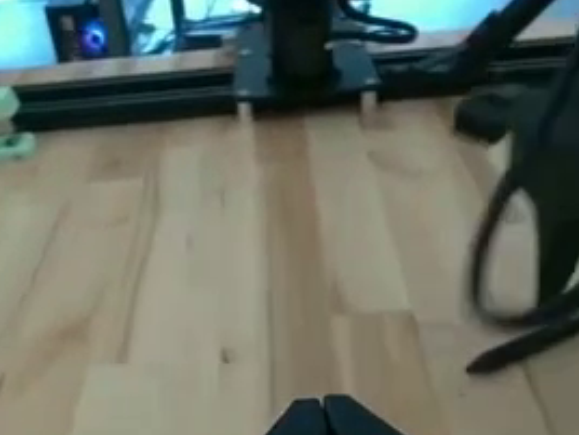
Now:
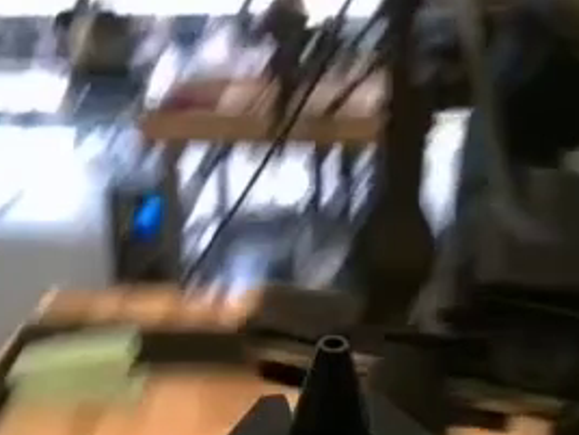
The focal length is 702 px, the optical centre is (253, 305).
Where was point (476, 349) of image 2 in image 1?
moved
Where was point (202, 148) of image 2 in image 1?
out of view
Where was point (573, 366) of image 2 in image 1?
moved
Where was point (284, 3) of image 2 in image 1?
out of view
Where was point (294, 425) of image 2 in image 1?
on the gripper
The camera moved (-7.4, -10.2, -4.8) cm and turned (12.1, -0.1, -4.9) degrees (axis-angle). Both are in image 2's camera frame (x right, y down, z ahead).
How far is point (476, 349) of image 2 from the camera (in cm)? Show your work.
Match in image 1: it moved, so can't triangulate
Estimated depth ≈ 22.9 cm
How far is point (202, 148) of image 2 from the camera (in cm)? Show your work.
Match in image 1: out of view, so can't triangulate
Estimated depth ≈ 193.0 cm
